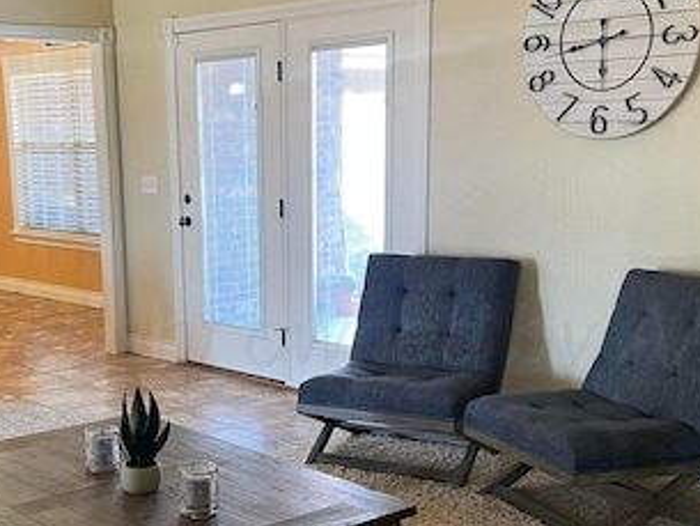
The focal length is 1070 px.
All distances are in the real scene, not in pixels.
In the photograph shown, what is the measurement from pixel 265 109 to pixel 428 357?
1832mm

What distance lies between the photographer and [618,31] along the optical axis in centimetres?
449

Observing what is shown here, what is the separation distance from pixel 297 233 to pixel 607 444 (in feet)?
8.61

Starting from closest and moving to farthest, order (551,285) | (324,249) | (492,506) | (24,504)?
(24,504) → (492,506) → (551,285) → (324,249)

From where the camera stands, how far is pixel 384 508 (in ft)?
9.14

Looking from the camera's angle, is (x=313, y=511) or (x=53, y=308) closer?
(x=313, y=511)

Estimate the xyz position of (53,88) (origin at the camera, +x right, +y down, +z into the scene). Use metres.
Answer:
(-2.44, -1.44, 8.67)

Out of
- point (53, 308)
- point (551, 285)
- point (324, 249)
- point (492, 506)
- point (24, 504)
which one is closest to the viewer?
point (24, 504)

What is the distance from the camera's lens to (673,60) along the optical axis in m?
4.34

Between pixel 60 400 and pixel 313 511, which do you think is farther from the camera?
pixel 60 400

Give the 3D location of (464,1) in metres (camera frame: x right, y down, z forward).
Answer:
(0.50, -1.17, 5.00)

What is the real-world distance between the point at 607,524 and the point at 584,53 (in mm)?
1950

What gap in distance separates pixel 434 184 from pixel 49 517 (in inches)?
118

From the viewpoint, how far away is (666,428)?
377 centimetres

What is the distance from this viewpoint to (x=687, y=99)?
435 cm

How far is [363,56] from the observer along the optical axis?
5.44 meters

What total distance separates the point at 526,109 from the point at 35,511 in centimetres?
298

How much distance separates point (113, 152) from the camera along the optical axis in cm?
676

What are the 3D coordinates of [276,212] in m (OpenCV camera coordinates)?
(-0.41, -0.28, 5.93)

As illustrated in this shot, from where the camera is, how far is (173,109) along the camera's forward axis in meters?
6.41

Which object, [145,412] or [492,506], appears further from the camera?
[492,506]

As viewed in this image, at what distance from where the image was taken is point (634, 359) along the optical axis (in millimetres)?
4195

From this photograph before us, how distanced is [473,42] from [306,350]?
1.89 m
